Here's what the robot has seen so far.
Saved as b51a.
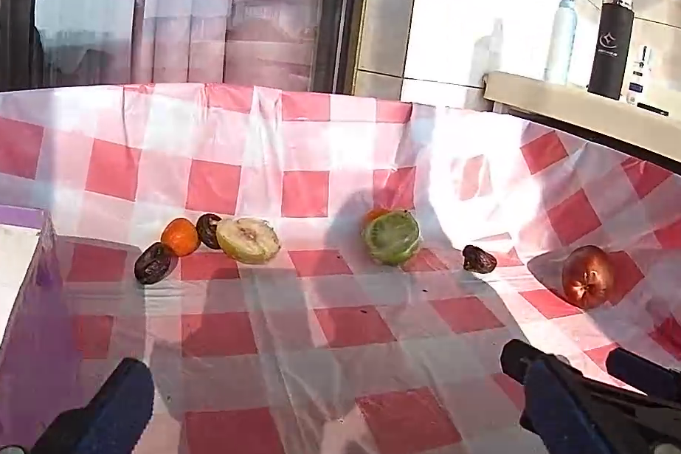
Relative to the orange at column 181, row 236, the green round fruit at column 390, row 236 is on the right in the image.
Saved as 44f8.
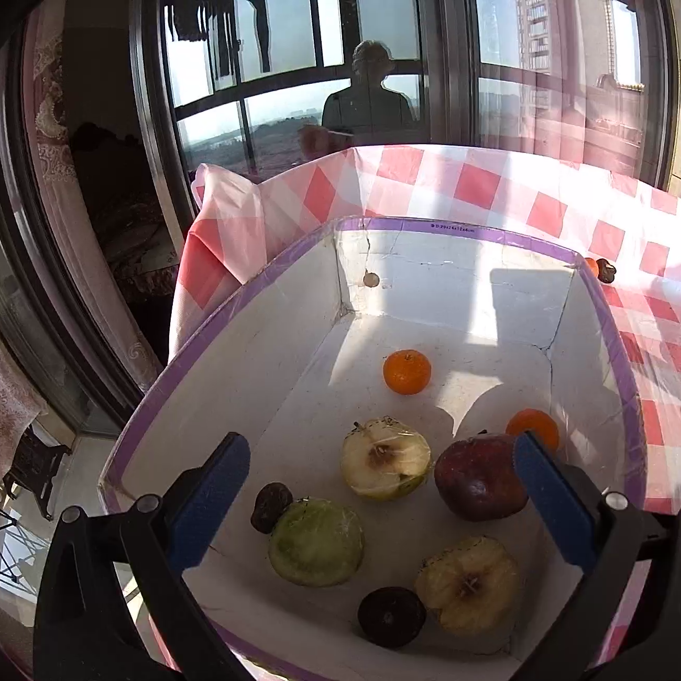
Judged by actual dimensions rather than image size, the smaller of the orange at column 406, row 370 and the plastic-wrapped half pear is the orange.
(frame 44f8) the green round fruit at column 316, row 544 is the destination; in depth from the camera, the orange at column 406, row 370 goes closer
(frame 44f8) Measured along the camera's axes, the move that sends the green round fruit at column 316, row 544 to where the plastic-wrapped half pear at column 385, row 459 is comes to 0.04 m to the right, 0.04 m up and 0.05 m forward.
